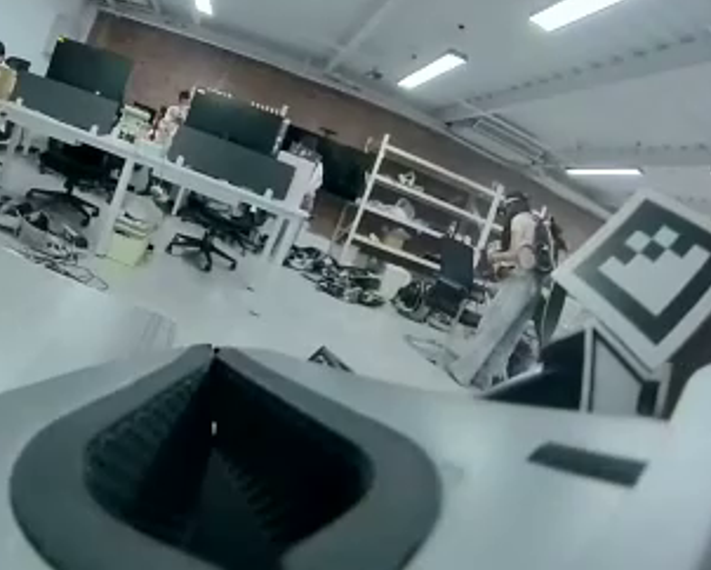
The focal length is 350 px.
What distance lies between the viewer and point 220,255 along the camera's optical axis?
3049 mm

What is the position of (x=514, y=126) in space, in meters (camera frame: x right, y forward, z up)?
(2.353, 4.888, 2.034)

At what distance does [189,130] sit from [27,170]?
7.330 feet

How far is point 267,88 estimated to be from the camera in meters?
4.060

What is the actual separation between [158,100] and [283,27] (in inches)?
75.42

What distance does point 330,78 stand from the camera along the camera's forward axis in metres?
4.298

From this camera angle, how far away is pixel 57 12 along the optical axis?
2356 mm

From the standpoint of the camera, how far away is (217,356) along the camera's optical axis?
3.99 inches

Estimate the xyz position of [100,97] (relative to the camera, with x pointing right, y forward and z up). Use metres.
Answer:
(-1.519, 1.572, 1.115)

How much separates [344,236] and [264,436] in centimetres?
497.7

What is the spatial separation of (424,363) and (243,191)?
2000 mm

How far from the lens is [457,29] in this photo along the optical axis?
304.1 cm

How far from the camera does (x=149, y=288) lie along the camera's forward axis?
1.926 m

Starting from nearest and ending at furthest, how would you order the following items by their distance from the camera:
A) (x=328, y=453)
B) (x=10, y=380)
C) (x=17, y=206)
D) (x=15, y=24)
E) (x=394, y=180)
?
(x=328, y=453), (x=10, y=380), (x=17, y=206), (x=15, y=24), (x=394, y=180)

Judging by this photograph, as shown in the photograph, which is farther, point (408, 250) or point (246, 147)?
point (408, 250)

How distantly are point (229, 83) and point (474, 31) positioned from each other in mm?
2950

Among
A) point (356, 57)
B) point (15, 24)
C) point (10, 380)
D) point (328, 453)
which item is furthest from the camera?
point (356, 57)

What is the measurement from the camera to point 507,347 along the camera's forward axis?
3.012m

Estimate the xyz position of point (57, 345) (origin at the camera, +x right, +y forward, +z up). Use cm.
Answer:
(-19.0, 18.9, -5.5)

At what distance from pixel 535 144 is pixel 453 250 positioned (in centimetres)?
297.3

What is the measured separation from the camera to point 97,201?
103.85 inches

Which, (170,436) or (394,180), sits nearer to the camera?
(170,436)

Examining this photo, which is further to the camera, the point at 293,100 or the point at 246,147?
the point at 293,100
